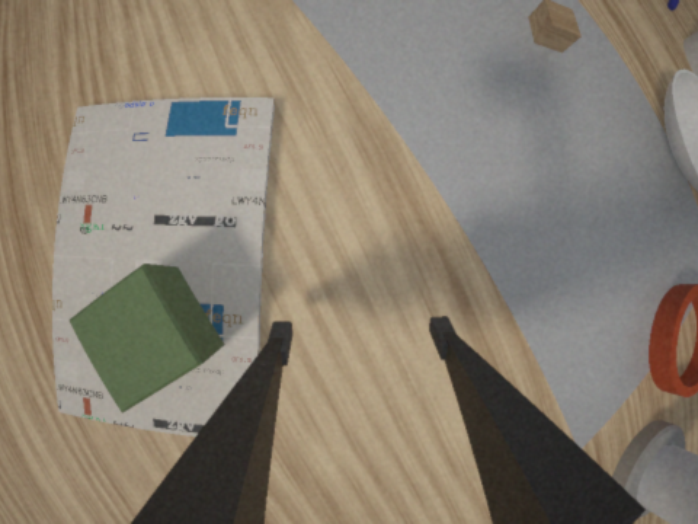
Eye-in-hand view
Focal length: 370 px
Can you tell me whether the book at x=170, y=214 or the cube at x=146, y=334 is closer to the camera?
the cube

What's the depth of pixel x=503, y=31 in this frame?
0.215 m

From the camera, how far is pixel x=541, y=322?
0.206 m

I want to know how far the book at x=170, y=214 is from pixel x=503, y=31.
0.251 m

